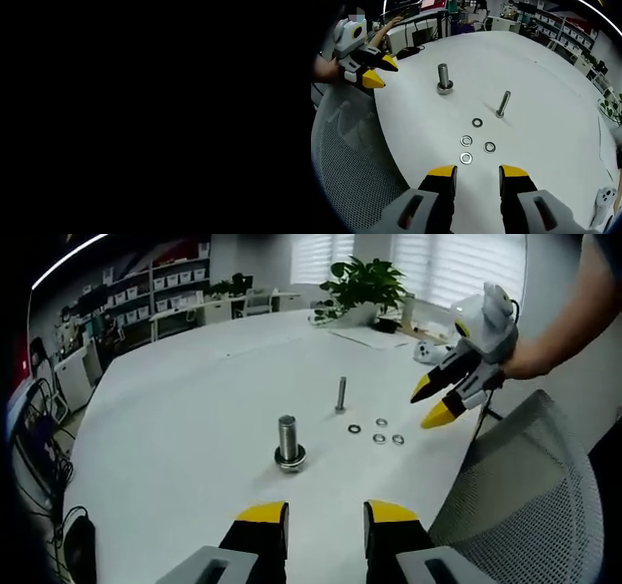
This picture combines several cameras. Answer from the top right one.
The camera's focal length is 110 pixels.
Would you say the thinner stud at (502, 104) lies more than 30cm from where the camera is? Answer yes or no. No.
Need the farther of point (492, 79) and point (519, 41) from the camera. Tell me briefly. Of point (492, 79) and point (519, 41), the camera is farther from point (519, 41).
Depth reading at point (484, 155)? Tell me briefly. The depth of point (484, 155) is 16.8cm.
